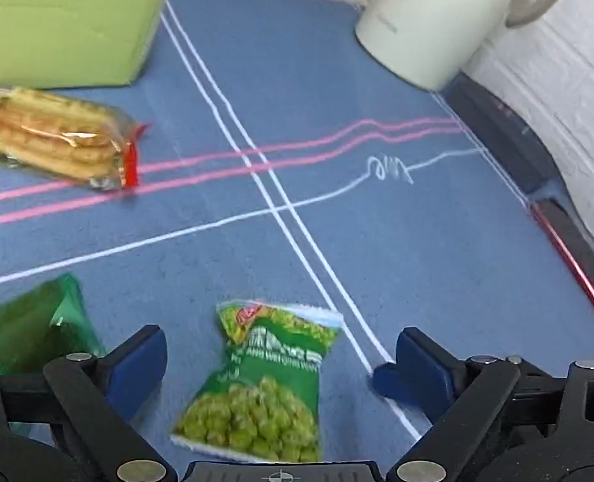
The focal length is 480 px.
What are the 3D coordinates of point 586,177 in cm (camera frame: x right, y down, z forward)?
(33.1, -7.0, 47.0)

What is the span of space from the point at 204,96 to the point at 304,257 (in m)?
0.135

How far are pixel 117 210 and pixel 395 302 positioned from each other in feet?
0.533

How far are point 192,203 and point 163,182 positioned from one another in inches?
0.76

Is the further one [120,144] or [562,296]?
[562,296]

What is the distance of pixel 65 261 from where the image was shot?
0.194 m

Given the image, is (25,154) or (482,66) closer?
(25,154)

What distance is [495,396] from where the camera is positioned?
8.5cm

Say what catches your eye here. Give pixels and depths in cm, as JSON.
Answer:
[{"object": "tabletop", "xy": [404, 92], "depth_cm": 47.3}, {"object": "dark green packet", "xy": [21, 326], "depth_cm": 14.1}, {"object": "pea packet", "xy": [265, 390], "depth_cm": 17.4}, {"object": "biscuit pack", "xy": [47, 137], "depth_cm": 20.5}]

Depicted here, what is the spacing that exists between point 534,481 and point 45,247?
202 mm

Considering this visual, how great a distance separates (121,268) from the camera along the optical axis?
8.11 inches

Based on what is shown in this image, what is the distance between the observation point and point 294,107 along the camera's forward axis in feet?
1.162

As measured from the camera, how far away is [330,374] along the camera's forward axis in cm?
22.4

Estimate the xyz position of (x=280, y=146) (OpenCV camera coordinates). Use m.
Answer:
(-0.011, -0.063, 0.316)

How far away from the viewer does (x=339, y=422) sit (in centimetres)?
20.9

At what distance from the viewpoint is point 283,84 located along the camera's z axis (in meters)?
0.368

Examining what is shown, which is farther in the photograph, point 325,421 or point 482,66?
point 482,66

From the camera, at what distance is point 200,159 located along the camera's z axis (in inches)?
10.74
